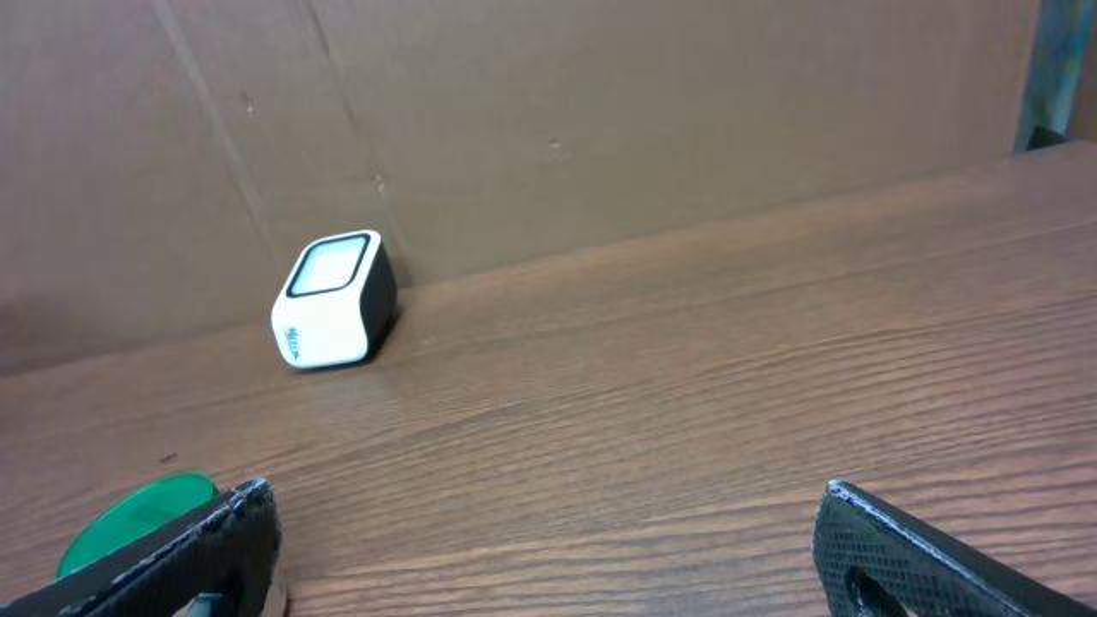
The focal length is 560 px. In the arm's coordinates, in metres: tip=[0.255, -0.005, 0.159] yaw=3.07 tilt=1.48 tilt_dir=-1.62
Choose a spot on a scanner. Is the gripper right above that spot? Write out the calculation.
Scanner: pixel (335, 300)
Going straight down, the gripper lands: below the image
Error right in the image: about -0.217 m
Error up in the image: about 0.361 m
Image right, in the arm's axes = (cos(yaw), sin(yaw)) = (cos(3.07), sin(3.07)) = (-0.997, 0.072)
Image up, in the arm's axes = (-sin(yaw), cos(yaw)) = (-0.072, -0.997)
Move = error right * image right + error up * image up = -0.217 * (-0.997, 0.072) + 0.361 * (-0.072, -0.997) = (0.190, -0.376) m
Goal = tip + move = (0.255, -0.005) + (0.190, -0.376) = (0.445, -0.381) m
Distance to move = sqrt(0.190^2 + (-0.376)^2) = 0.421 m
Lined up (within 0.02 m)? 0.421 >= 0.02, so no
